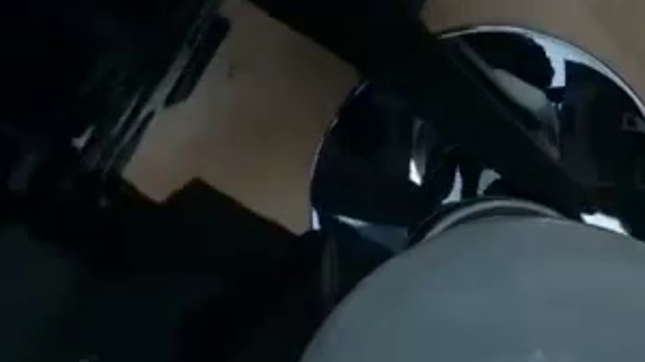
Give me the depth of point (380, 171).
15.8 cm

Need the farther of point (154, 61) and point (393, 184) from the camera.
Point (393, 184)

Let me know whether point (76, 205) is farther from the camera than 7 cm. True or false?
True

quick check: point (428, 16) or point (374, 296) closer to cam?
Point (374, 296)

